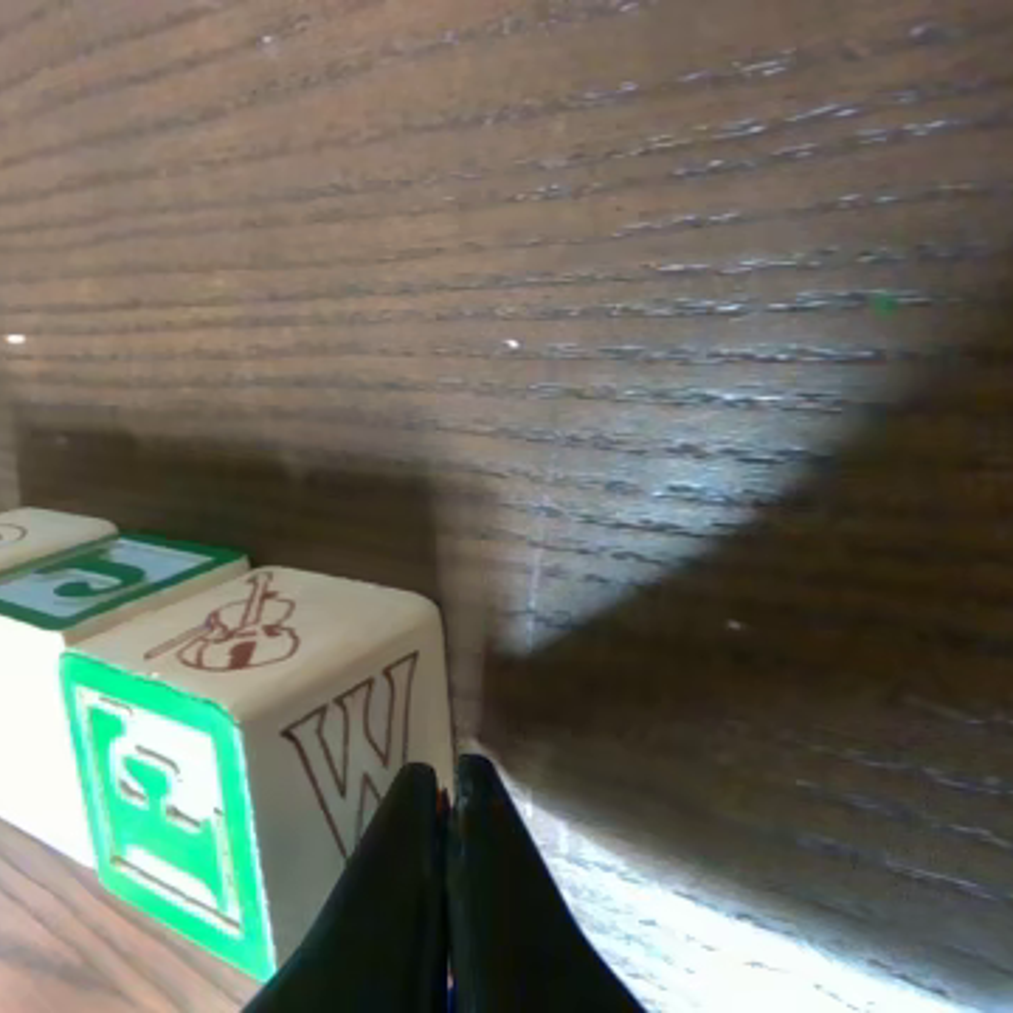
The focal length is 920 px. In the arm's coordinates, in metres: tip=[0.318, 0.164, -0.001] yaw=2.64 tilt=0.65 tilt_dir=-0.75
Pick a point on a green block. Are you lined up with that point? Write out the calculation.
Green block: pixel (170, 789)
Where the gripper would land if lowered vertically: (426, 838)
Error right in the image: about -0.015 m
Error up in the image: about 0.010 m
Image right, in the arm's axes = (cos(yaw), sin(yaw)) = (cos(2.64), sin(2.64)) = (-0.877, 0.481)
Image up, in the arm's axes = (-sin(yaw), cos(yaw)) = (-0.481, -0.877)
Move = error right * image right + error up * image up = -0.015 * (-0.877, 0.481) + 0.010 * (-0.481, -0.877) = (0.008, -0.016) m
Goal = tip + move = (0.318, 0.164) + (0.008, -0.016) = (0.326, 0.148) m
Distance to move = sqrt(0.008^2 + (-0.016)^2) = 0.018 m
Lined up (within 0.02 m)? 0.018 < 0.02, so yes
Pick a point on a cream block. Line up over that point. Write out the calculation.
Cream block: pixel (18, 738)
Where the gripper would land if lowered vertically: (426, 838)
Error right in the image: about -0.041 m
Error up in the image: about 0.006 m
Image right, in the arm's axes = (cos(yaw), sin(yaw)) = (cos(2.64), sin(2.64)) = (-0.877, 0.481)
Image up, in the arm's axes = (-sin(yaw), cos(yaw)) = (-0.481, -0.877)
Move = error right * image right + error up * image up = -0.041 * (-0.877, 0.481) + 0.006 * (-0.481, -0.877) = (0.033, -0.025) m
Goal = tip + move = (0.318, 0.164) + (0.033, -0.025) = (0.351, 0.139) m
Distance to move = sqrt(0.033^2 + (-0.025)^2) = 0.041 m
Lined up to begin with (within 0.02 m)? 0.041 >= 0.02, so no
